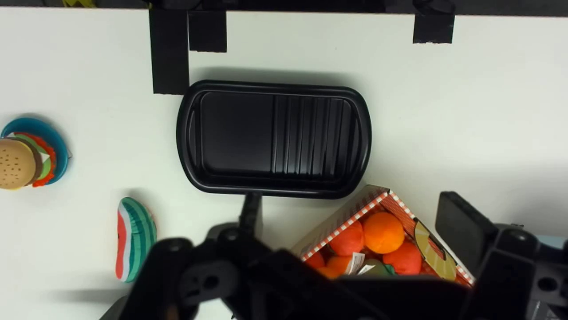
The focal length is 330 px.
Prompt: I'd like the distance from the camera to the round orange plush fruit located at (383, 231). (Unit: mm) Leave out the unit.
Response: 437

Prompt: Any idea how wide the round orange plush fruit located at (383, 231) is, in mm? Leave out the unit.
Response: 53

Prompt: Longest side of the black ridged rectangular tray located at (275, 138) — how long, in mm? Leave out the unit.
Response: 257

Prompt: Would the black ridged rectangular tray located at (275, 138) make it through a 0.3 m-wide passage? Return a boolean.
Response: True

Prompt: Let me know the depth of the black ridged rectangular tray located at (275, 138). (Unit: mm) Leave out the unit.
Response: 451

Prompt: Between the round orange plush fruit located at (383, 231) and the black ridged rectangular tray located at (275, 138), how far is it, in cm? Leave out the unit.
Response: 19.3

